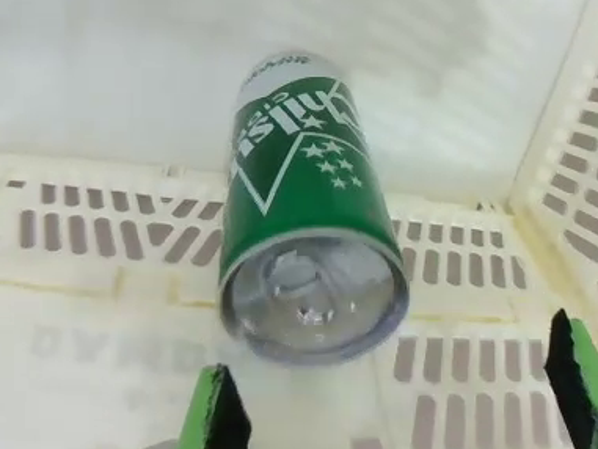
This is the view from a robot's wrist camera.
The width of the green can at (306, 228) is 5 centimeters.
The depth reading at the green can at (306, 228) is 15 centimeters.
